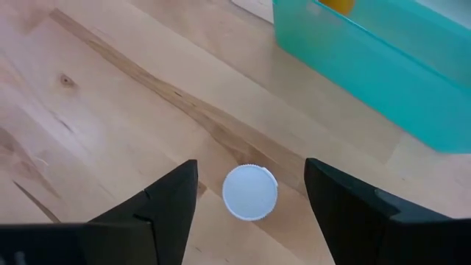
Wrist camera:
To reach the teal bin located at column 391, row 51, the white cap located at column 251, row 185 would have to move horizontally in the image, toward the right.
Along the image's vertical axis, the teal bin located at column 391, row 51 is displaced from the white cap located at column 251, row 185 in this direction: up.
